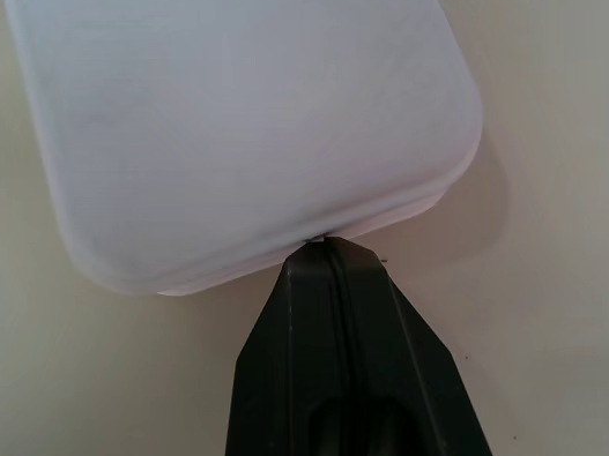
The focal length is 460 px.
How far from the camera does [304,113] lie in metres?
0.086

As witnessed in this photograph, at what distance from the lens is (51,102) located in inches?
3.41

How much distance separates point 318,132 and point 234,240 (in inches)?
1.00

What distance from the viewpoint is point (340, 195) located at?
3.24 inches

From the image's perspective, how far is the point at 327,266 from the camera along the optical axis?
74mm

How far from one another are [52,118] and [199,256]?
4.1cm

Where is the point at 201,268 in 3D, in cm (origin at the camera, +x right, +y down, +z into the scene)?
(-1.9, 0.7, 8.2)

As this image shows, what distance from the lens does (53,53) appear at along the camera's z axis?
0.089m

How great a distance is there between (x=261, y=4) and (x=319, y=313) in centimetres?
6.4

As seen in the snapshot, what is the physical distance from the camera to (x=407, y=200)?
0.087 meters

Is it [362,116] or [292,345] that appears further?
[362,116]

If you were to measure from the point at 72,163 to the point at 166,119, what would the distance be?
20 millimetres

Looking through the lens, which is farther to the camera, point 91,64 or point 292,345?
point 91,64

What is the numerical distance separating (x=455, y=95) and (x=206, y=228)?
2.12 inches

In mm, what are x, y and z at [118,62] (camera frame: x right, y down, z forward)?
(-37, -33, 89)

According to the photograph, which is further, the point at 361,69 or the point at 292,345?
the point at 361,69

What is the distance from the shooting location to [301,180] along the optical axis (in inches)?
3.26

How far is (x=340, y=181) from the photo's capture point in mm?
82

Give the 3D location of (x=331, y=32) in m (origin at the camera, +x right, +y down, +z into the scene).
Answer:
(0.005, -0.039, 0.090)

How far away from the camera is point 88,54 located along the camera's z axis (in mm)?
89
